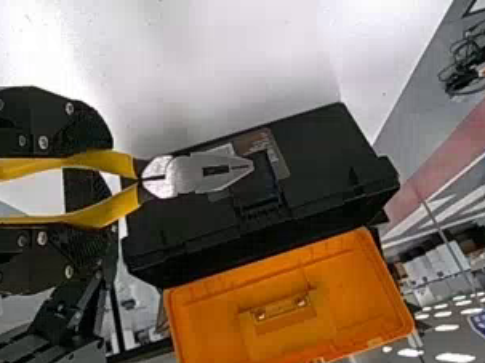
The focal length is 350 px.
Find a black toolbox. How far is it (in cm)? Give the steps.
Location: (320, 186)
Endpoints: (129, 233), (376, 156)
Size in pixels = √((376 - 129)² + (233 - 156)²) = 259 px
Physical size ≈ 32.6 cm
Depth = focal length · physical size / size in pixels = 350 · 32.6 / 259 = 44.1 cm
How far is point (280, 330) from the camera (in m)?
0.562
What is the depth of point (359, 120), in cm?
55.6
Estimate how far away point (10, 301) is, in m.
3.440
